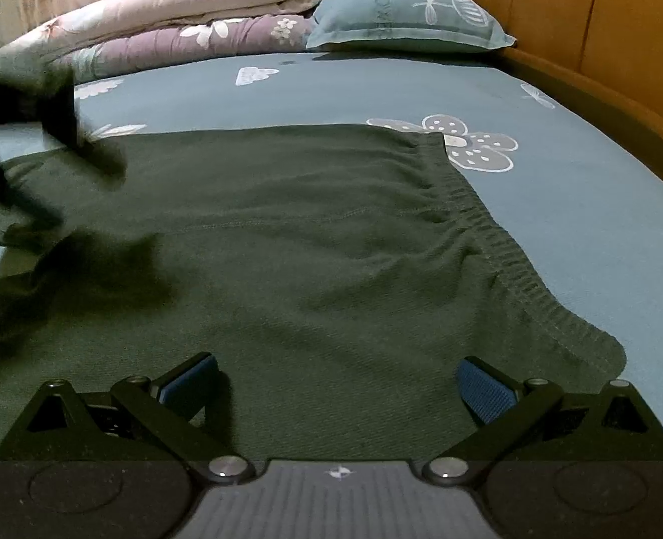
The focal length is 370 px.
**What's the camera's distance to the point at (135, 347) (cm)? Digits only.**
15.4

**The point at (457, 161) vs the point at (121, 481), which is nearer the lens?**
point at (121, 481)

**How far does the camera sit from the point at (69, 184) (cm)? Digits only.**
27.7

**What is the Euclidean distance between the point at (135, 347) and the point at (77, 32) (cm)? Digits only.**
93.8

